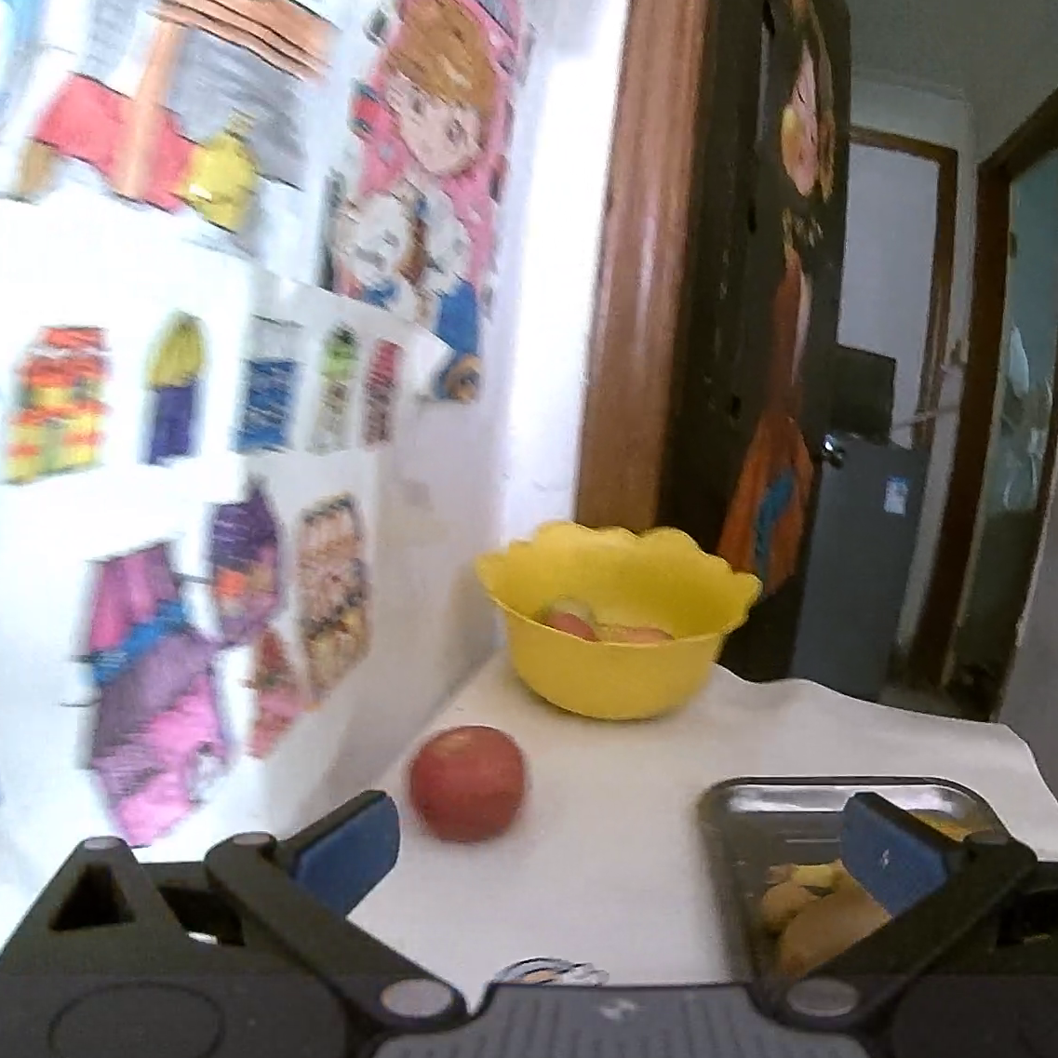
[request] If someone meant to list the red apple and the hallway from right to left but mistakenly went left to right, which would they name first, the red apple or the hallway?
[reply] The red apple.
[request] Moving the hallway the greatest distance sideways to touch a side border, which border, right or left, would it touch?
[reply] Left.
